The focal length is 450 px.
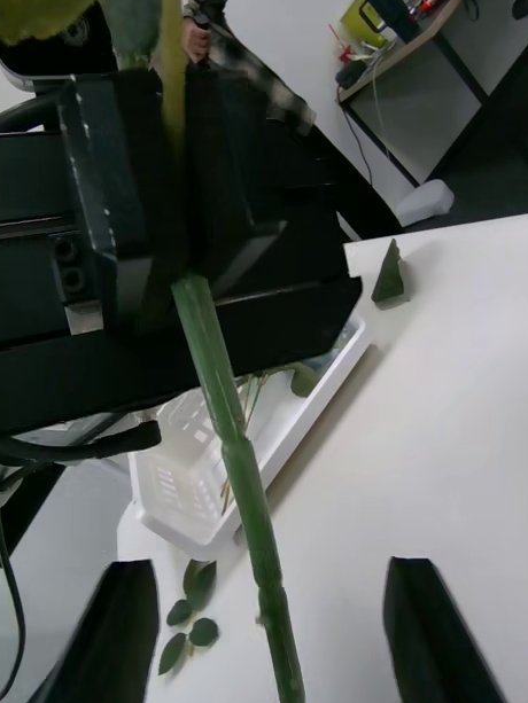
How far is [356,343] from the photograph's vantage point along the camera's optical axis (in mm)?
540

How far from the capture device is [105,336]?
104 millimetres

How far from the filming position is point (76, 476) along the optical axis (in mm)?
2140

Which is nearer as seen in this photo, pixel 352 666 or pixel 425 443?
pixel 352 666

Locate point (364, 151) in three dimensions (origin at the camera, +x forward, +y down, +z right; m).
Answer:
(2.407, -1.070, 0.538)

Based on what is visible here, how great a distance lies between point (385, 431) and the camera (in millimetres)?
463

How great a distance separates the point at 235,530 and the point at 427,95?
260.7 centimetres

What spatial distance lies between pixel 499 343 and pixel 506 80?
2797 mm

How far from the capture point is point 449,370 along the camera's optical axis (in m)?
0.44

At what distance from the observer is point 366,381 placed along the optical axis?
21.36 inches

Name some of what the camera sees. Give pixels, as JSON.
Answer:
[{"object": "green stem", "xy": [238, 463]}]

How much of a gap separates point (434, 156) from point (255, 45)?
44.54 inches

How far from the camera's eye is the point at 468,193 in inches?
83.77

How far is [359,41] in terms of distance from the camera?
7.066ft

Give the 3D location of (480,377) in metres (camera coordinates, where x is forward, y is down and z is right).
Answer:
(0.409, 0.024, 0.196)

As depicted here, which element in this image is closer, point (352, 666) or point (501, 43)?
point (352, 666)

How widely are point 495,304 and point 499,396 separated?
0.377ft

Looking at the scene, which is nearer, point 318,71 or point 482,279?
point 482,279
